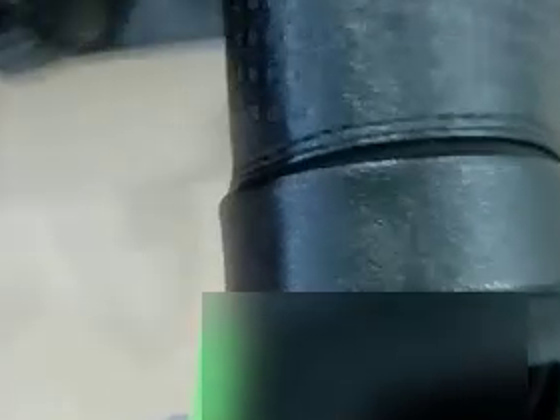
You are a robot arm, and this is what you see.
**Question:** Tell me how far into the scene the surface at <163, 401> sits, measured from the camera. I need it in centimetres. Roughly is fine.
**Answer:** 38

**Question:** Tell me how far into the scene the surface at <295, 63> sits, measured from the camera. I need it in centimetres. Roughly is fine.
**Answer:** 11

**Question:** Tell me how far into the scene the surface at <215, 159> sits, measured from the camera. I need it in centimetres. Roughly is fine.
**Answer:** 36

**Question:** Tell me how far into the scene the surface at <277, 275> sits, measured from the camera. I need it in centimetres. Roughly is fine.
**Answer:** 11

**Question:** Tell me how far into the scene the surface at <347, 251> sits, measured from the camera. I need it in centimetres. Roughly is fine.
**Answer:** 10

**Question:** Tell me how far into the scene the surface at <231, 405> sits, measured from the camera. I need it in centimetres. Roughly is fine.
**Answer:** 10

